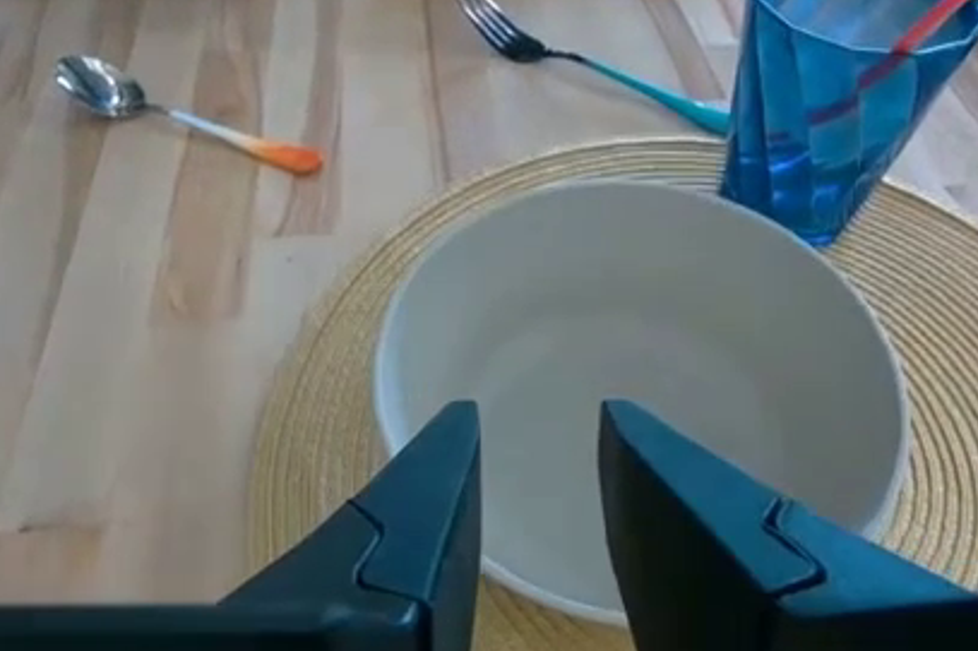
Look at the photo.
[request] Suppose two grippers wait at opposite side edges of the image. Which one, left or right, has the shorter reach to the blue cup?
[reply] right
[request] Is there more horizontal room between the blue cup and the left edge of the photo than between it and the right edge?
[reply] yes
